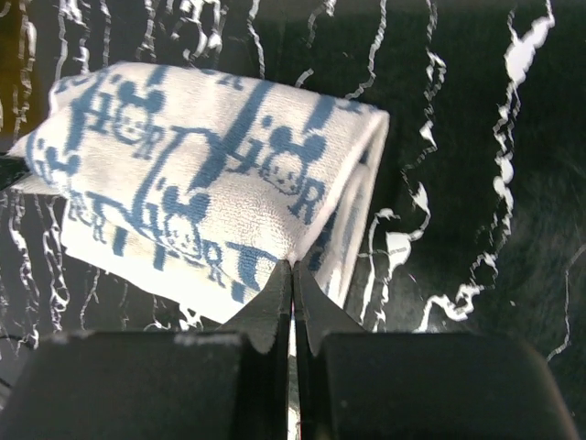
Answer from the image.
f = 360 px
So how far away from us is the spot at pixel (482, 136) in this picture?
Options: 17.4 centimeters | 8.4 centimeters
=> 17.4 centimeters
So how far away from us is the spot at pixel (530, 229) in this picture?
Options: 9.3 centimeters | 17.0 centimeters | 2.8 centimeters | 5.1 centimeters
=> 17.0 centimeters
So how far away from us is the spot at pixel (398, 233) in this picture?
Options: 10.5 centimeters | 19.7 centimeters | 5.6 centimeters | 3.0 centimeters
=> 19.7 centimeters
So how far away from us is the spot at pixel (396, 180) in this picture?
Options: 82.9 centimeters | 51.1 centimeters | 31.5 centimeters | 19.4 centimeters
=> 19.4 centimeters
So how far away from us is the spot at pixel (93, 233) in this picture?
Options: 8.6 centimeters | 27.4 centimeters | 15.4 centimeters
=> 27.4 centimeters
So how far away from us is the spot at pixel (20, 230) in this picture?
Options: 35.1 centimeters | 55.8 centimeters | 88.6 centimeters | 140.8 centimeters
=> 35.1 centimeters
